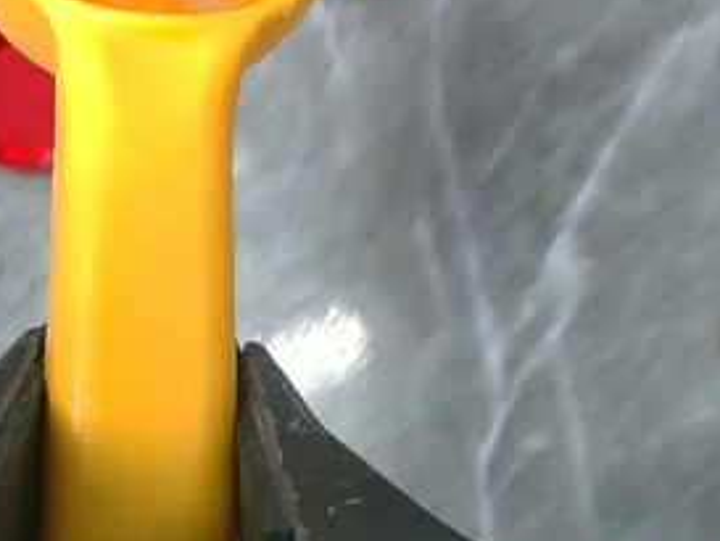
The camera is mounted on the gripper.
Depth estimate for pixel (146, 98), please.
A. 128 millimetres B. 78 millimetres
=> A
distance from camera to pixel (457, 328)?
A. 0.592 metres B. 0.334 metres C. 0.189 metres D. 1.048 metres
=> B
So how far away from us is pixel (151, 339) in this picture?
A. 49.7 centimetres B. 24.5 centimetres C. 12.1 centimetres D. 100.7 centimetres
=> C
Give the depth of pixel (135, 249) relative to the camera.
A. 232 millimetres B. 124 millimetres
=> B
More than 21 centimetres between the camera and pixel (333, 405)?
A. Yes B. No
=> A
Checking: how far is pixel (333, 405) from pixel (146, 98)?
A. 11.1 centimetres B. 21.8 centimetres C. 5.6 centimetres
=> B
